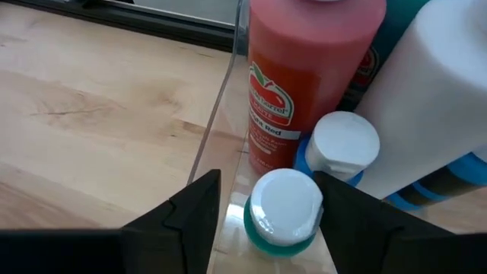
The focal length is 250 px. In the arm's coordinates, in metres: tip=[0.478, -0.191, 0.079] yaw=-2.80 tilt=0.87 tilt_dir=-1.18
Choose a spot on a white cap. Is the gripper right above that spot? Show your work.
White cap: at (282, 209)
Where the gripper would land: (268, 180)
Gap right in the image ~ 0.004 m
Gap up in the image ~ -0.016 m
Image right, in the arm's axes = (cos(yaw), sin(yaw)) = (cos(-2.80), sin(-2.80)) = (-0.942, -0.335)
Image up, in the arm's axes = (-sin(yaw), cos(yaw)) = (0.335, -0.942)
Move = gap right * image right + gap up * image up = 0.004 * (-0.942, -0.335) + (-0.016) * (0.335, -0.942) = (-0.009, 0.014) m
Goal = tip + move = (0.478, -0.191) + (-0.009, 0.014) = (0.469, -0.177) m
Distance to move = sqrt((-0.009)**2 + 0.014**2) = 0.017 m
Lined up (within 0.02 m)? 0.017 < 0.02, so yes
